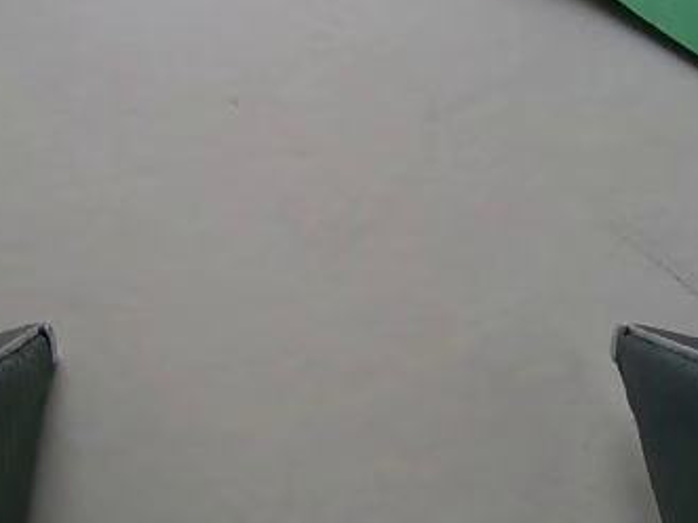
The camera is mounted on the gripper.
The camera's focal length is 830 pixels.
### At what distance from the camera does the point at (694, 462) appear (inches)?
about 3.4 in

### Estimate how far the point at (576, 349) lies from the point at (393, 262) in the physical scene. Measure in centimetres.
about 2.9 cm

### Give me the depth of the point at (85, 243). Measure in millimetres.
about 120 mm

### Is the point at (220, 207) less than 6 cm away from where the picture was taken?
no

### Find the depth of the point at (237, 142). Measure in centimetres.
about 13.9 cm

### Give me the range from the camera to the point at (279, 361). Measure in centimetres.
about 11.2 cm

